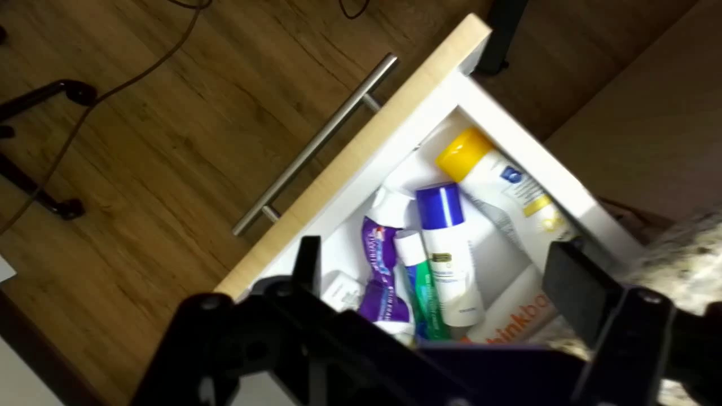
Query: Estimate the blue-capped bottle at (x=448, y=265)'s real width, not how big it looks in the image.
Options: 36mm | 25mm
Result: 36mm
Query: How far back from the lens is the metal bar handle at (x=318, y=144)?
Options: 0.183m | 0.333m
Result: 0.333m
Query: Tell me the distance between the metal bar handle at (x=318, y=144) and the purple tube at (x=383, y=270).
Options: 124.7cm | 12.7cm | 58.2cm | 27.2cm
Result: 12.7cm
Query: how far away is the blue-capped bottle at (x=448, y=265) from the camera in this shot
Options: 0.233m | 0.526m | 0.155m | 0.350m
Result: 0.350m
